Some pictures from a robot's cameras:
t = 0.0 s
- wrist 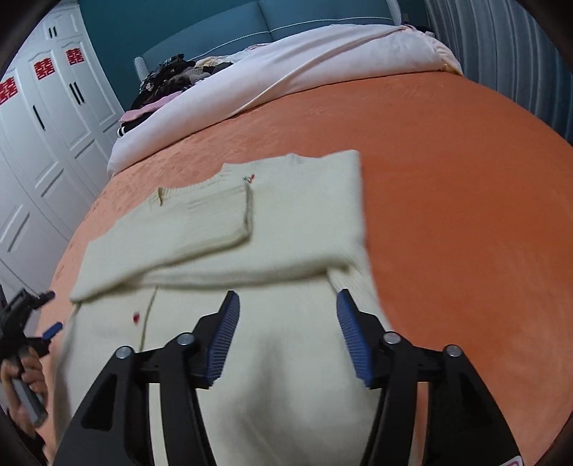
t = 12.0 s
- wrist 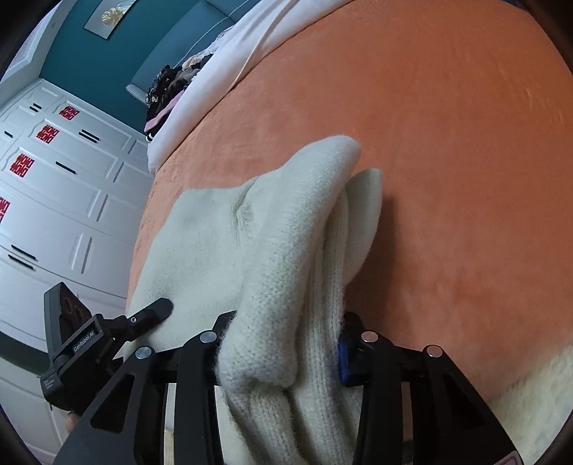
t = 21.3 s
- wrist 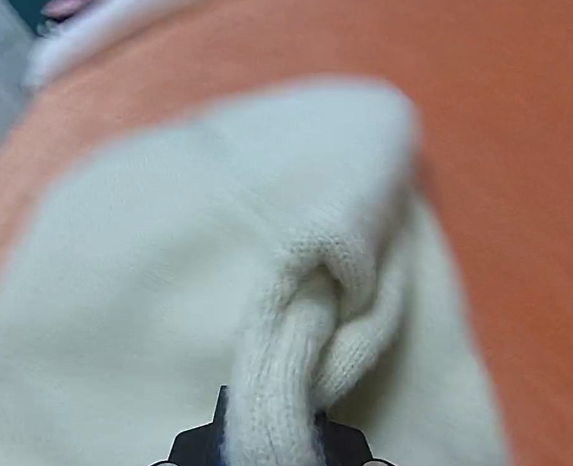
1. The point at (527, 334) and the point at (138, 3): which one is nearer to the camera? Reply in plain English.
It's the point at (527, 334).
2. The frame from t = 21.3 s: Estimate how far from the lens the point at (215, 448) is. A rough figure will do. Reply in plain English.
The point at (215, 448) sits about 8 centimeters away.
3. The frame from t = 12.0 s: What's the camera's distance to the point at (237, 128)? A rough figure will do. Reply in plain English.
Estimated at 48 centimeters.
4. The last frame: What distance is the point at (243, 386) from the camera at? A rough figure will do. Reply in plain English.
Depth: 10 centimeters.
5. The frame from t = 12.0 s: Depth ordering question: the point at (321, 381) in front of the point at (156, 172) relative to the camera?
Yes
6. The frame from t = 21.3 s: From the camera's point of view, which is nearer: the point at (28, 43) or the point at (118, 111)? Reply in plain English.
The point at (118, 111) is nearer the lens.
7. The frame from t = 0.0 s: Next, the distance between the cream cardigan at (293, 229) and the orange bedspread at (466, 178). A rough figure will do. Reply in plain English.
Looks like 24 centimeters.
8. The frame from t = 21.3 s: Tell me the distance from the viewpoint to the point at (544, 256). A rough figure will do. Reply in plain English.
The point at (544, 256) sits about 17 centimeters away.
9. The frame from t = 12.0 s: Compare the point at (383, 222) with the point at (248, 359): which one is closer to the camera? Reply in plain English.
Going with the point at (248, 359).
